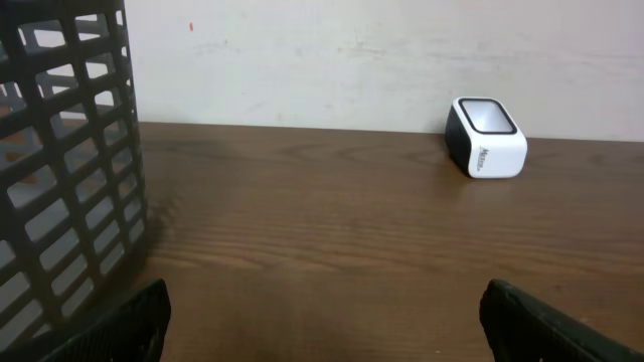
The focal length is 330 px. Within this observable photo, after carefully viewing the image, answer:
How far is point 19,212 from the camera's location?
0.17 meters

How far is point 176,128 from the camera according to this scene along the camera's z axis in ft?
1.85

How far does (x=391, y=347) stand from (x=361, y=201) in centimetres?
19.4

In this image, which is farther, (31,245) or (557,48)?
(557,48)

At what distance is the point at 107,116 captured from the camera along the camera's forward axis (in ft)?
0.76

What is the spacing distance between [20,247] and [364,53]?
48.8 centimetres

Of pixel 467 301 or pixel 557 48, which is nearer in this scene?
pixel 467 301

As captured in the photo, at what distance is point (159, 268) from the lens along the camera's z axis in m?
0.31

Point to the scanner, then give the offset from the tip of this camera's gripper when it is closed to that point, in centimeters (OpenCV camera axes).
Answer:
(492, 158), offset (23.8, -6.7, 36.3)

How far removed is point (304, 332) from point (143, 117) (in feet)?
1.61

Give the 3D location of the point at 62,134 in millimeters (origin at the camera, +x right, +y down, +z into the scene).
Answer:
(-174, -32, 215)

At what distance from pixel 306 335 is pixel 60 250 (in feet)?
0.60

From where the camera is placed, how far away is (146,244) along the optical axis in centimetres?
33.0

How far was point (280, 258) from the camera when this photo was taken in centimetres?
32.8

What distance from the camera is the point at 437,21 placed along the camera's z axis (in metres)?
0.51

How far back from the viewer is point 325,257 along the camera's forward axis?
0.33 meters

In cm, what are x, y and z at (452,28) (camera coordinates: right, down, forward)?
(20.4, -24.4, 51.6)

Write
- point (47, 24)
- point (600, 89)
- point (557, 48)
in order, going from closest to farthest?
point (47, 24), point (557, 48), point (600, 89)
